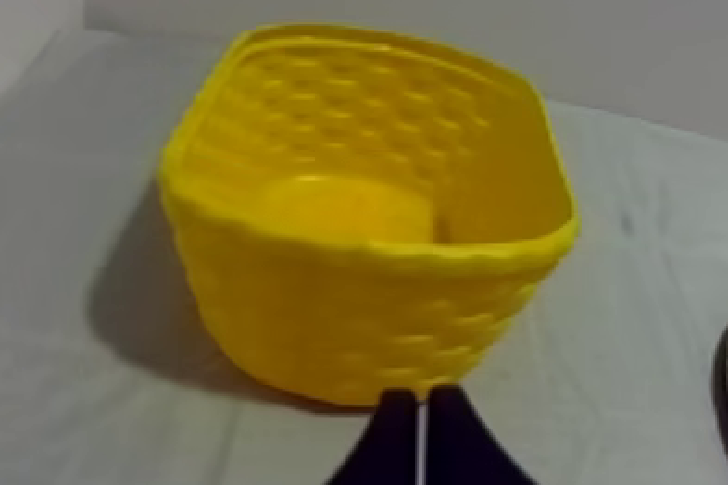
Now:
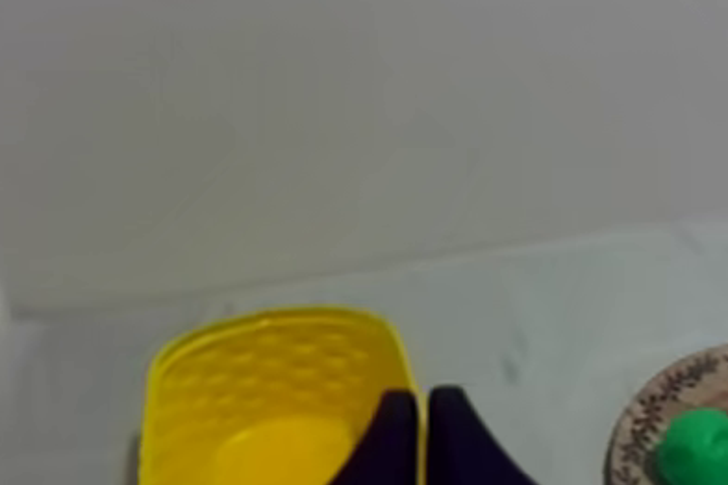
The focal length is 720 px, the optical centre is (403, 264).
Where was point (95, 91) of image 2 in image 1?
out of view
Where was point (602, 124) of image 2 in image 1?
out of view
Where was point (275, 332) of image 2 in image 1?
[392, 64]
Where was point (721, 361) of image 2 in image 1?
out of view
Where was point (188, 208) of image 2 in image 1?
out of view
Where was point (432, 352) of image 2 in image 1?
hidden
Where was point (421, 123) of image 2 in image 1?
out of view
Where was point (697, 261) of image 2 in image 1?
out of view
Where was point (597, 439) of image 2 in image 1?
[712, 321]
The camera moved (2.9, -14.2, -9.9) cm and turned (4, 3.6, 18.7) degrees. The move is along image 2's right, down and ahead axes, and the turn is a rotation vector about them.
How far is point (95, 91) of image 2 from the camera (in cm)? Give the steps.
Same point in image 1: out of view, so can't triangulate
Depth ≈ 65.1 cm
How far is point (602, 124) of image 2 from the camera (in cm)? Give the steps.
Same point in image 1: out of view, so can't triangulate
Depth ≈ 76.7 cm
